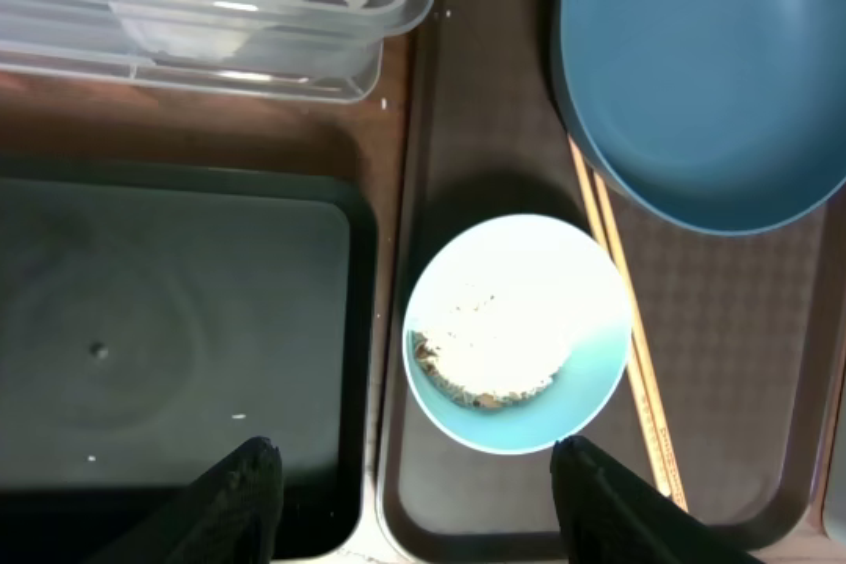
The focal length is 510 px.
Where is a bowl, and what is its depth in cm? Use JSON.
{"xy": [536, 260], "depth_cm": 27.6}
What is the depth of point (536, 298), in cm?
28.6
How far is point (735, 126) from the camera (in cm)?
31.1
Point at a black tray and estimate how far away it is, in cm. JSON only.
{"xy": [143, 295], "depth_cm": 25.8}
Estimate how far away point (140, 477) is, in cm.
26.7
